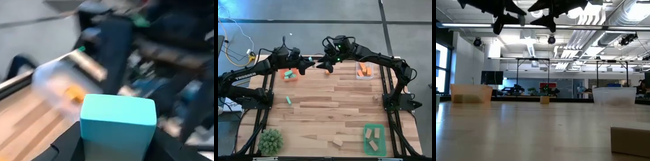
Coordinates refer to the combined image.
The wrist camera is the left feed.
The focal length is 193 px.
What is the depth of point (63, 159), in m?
0.064
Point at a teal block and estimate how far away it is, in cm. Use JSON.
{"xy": [117, 145], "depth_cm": 8.2}
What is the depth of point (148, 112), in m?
0.075
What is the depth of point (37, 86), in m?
0.547
